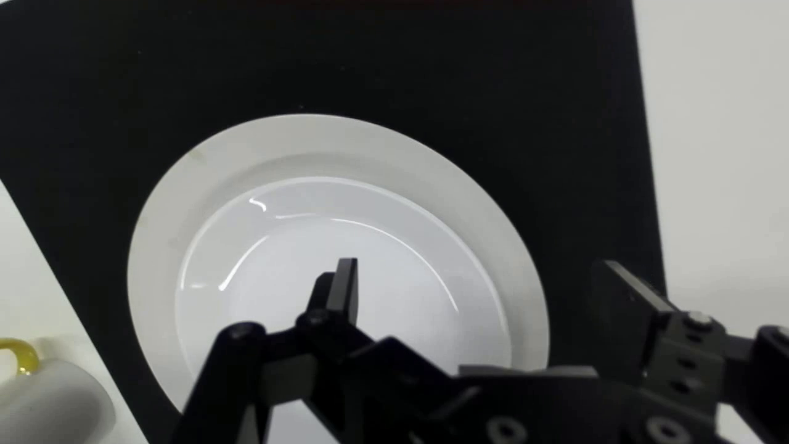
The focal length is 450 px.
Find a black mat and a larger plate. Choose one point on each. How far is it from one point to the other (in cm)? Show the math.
Black mat: at (383, 55), depth: about 21.5 cm
Larger plate: at (296, 139), depth: about 21.3 cm
Difference in the image plane: about 5.7 cm
Depth difference = 21.5 - 21.3 = 0.2 cm
Total distance = sqrt(difference in the image plane^2 + depth difference^2) = sqrt(5.7^2 + 0.2^2) = 5.7 cm
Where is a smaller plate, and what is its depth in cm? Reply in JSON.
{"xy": [395, 246], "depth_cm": 23.8}
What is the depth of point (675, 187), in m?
0.225
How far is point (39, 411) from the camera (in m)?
0.293
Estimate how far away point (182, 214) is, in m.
0.239
